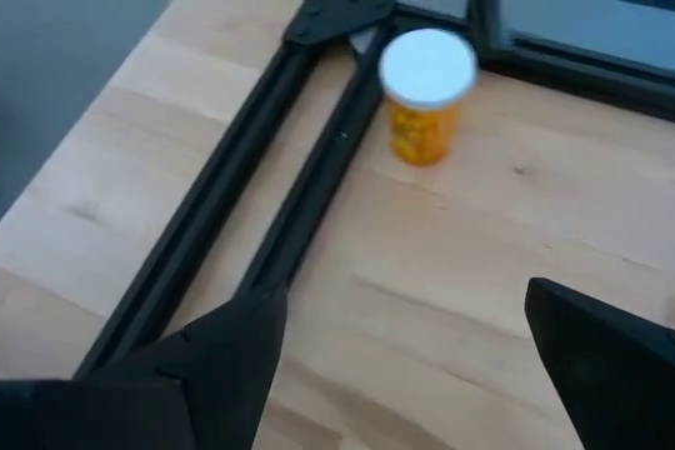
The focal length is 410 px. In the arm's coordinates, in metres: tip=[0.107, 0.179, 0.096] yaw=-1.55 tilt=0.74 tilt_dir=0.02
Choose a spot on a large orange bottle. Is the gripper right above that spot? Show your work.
Large orange bottle: pixel (424, 96)
Spot straight below the gripper: (386, 347)
Gap right in the image ≈ 0.018 m
Gap up in the image ≈ 0.109 m
Image right, in the arm's axes = (cos(yaw), sin(yaw)) = (cos(-1.55), sin(-1.55)) = (0.021, -1.000)
Image up, in the arm's axes = (-sin(yaw), cos(yaw)) = (1.000, 0.021)
Move = gap right · image right + gap up · image up = 0.018 · (0.021, -1.000) + 0.109 · (1.000, 0.021) = (0.109, -0.016) m
Goal = tip + move = (0.107, 0.179) + (0.109, -0.016) = (0.216, 0.163) m
Length of the move = √(0.109² + (-0.016)²) = 0.110 m
Lined up (within 0.02 m)? 0.110 ≥ 0.02, so no
